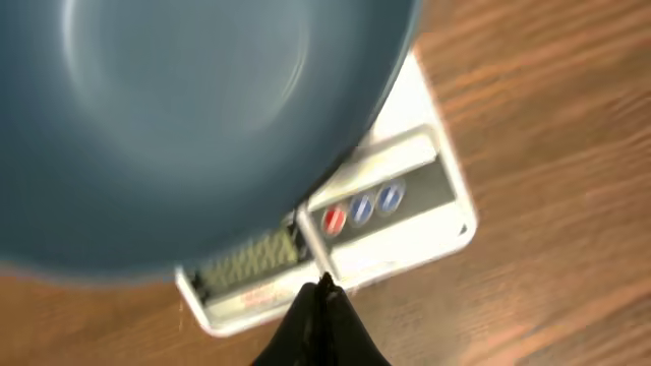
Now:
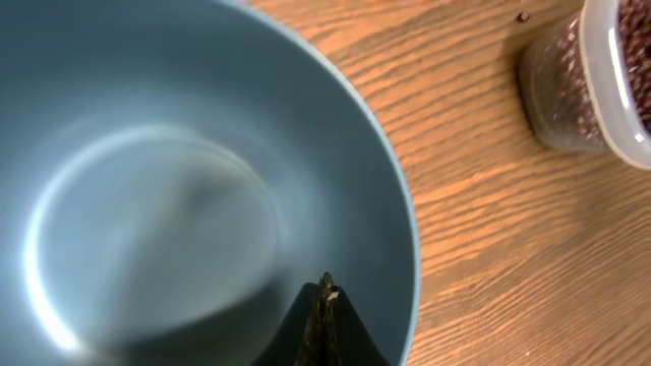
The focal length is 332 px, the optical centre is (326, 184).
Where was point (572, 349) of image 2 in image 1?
out of view
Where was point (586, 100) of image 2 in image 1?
out of view
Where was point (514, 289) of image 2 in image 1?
out of view
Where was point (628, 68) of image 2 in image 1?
out of view
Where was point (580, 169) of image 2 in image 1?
out of view
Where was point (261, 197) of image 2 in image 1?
out of view
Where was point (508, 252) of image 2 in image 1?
out of view
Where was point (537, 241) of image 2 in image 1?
out of view
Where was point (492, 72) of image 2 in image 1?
out of view
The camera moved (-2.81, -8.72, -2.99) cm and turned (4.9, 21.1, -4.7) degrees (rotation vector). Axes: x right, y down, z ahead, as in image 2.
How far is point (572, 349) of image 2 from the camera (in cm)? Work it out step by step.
Same point in image 1: out of view, so can't triangulate
Estimated depth ≈ 25.6 cm
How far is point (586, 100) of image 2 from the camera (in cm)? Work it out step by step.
Same point in image 1: out of view, so can't triangulate
Estimated depth ≈ 19.4 cm
